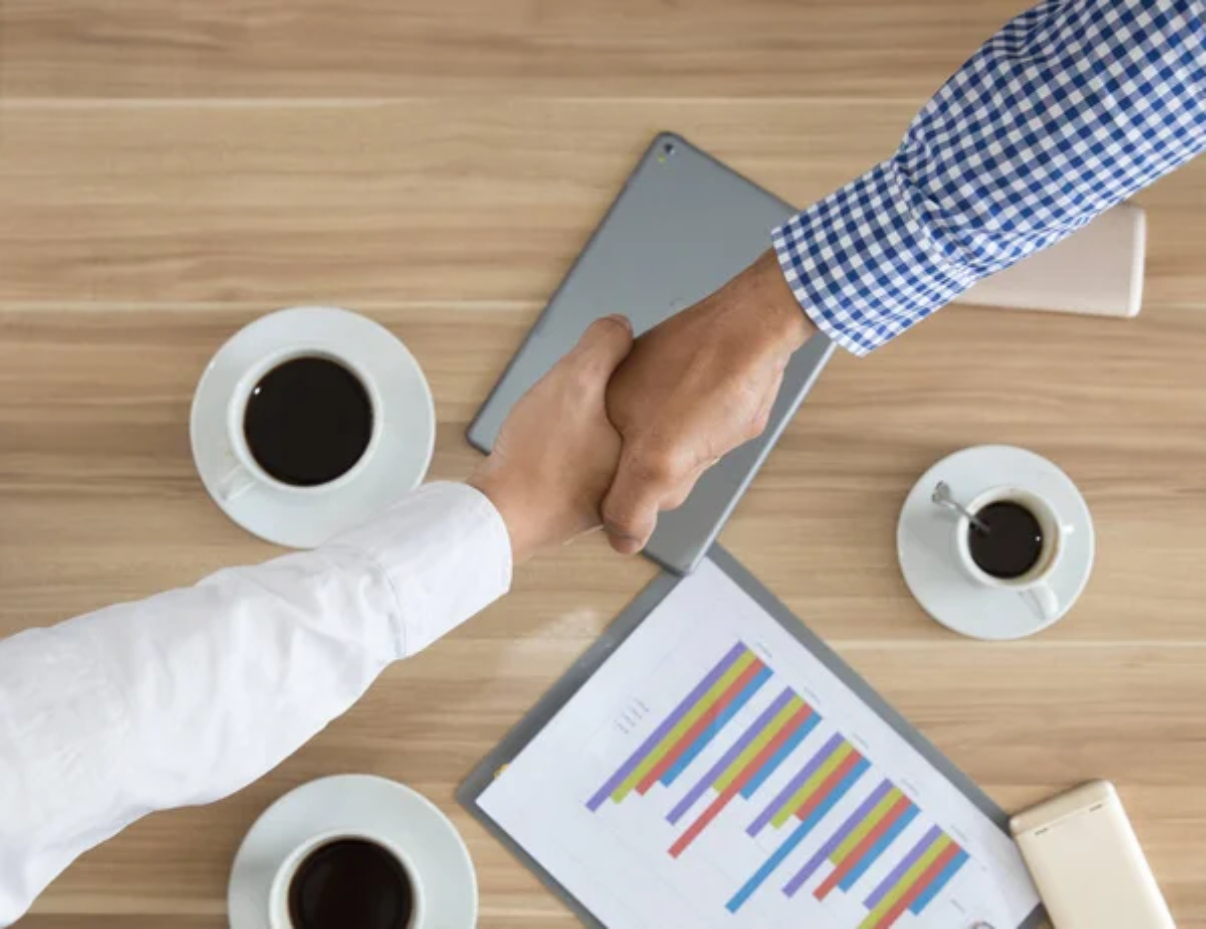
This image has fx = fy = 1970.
Prompt: What depth does the camera see the gray tablet at (650, 286) at?
Options: 0.6 metres | 1.3 metres
Response: 1.3 metres

Prompt: From where this photo was taken, how far away is the white saucer at (382, 461)?
Options: 1.2 metres | 0.6 metres | 2.4 metres
Response: 1.2 metres

Prompt: Depth to the white coffee cup at (238, 439), please.
Options: 1.7 metres | 1.2 metres | 2.5 metres
Response: 1.2 metres

Prompt: Say how far the gray tablet at (650, 286) is from the white saucer at (382, 461).
Options: 0.2 metres | 0.1 metres
Response: 0.2 metres

